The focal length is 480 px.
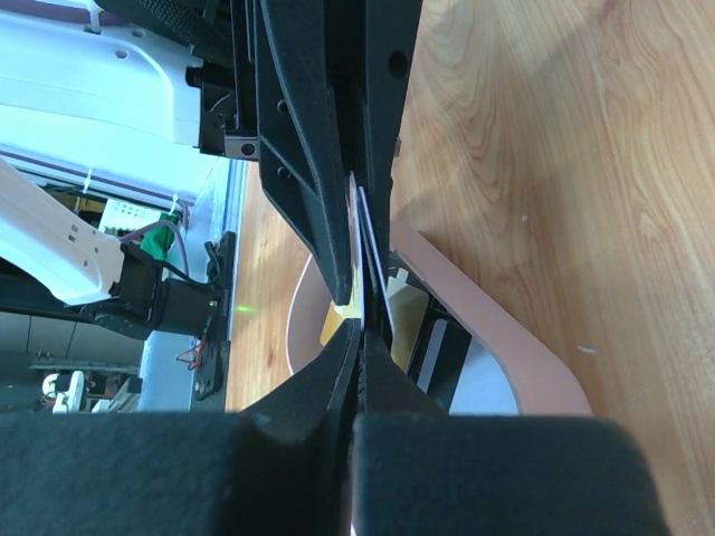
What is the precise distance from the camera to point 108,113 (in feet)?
0.92

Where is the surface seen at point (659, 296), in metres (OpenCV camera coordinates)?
(0.097, 0.009, 0.149)

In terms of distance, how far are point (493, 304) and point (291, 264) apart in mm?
264

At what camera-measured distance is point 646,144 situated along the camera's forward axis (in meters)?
0.16

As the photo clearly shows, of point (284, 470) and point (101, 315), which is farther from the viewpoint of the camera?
point (101, 315)

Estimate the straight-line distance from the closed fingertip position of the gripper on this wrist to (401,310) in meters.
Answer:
0.08

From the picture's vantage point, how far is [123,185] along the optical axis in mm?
851

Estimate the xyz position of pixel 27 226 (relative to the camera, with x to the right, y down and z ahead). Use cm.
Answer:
(-26.3, -3.3, 39.3)

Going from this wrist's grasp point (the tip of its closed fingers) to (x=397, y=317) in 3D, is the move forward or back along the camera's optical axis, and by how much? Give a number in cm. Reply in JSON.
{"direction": "forward", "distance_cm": 7.9}

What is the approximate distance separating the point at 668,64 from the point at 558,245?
0.07m

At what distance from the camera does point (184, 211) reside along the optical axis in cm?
89.4

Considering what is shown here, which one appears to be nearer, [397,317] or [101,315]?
[397,317]

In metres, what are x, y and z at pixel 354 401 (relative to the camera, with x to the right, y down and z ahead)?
(0.000, 0.025, 0.089)

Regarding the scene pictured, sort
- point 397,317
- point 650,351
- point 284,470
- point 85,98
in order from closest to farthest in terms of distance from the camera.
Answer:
point 284,470 → point 650,351 → point 397,317 → point 85,98

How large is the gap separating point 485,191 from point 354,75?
0.09 metres

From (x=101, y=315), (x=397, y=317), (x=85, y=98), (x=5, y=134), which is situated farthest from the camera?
(x=5, y=134)

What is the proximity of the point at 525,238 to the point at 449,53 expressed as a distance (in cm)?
14.4

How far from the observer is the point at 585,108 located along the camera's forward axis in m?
0.19

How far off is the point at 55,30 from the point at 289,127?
163 millimetres

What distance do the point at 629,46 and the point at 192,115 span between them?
223 millimetres

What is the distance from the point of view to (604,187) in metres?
0.17

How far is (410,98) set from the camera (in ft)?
1.03

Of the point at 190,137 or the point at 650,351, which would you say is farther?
the point at 190,137

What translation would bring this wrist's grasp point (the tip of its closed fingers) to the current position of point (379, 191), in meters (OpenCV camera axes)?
(0.006, -0.045, 0.014)

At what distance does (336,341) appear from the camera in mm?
122

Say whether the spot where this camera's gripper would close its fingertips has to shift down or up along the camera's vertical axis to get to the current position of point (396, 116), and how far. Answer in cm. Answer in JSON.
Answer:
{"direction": "up", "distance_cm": 7.2}

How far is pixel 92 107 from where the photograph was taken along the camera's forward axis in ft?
0.91
